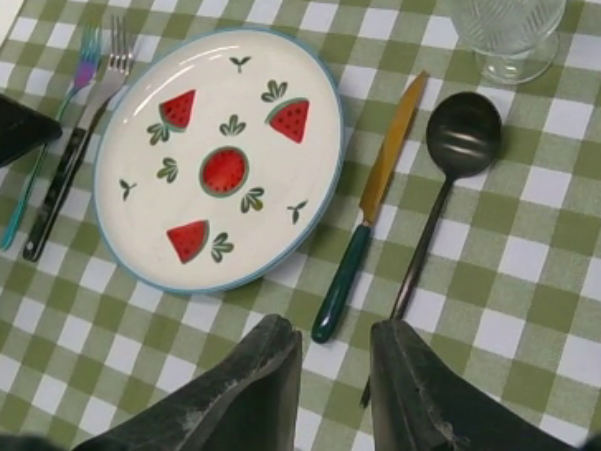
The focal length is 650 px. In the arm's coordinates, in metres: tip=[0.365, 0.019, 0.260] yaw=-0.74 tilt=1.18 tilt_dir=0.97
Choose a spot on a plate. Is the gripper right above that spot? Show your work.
Plate: at (218, 166)
Where the gripper would land: (481, 395)
Error right in the picture: about -0.182 m
Error up in the picture: about 0.168 m
Picture right, in the arm's axes = (cos(yaw), sin(yaw)) = (cos(-0.74), sin(-0.74)) = (0.738, -0.674)
Picture up, in the arm's axes = (-sin(yaw), cos(yaw)) = (0.674, 0.738)
Move = error right * picture right + error up * picture up = -0.182 * (0.738, -0.674) + 0.168 * (0.674, 0.738) = (-0.021, 0.247) m
New position = tip + move = (0.365, 0.019) + (-0.021, 0.247) = (0.344, 0.266) m
Length of the move = sqrt((-0.021)^2 + 0.247^2) = 0.248 m
Lined up (within 0.02 m)? 0.248 >= 0.02, so no
